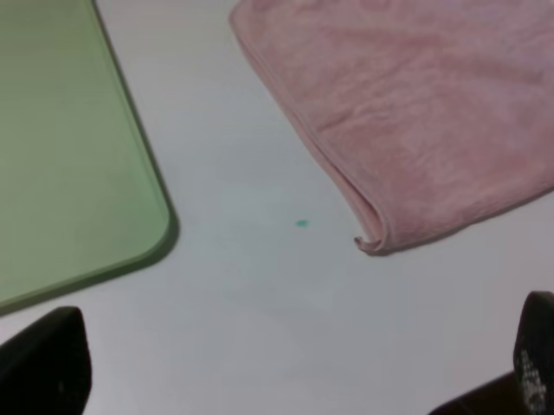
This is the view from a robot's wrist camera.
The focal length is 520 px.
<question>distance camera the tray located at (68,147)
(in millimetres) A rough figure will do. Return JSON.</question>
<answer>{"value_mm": 439}</answer>
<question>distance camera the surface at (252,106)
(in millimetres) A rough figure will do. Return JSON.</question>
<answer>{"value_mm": 475}</answer>
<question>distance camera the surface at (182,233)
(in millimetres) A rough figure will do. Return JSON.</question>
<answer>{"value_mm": 399}</answer>
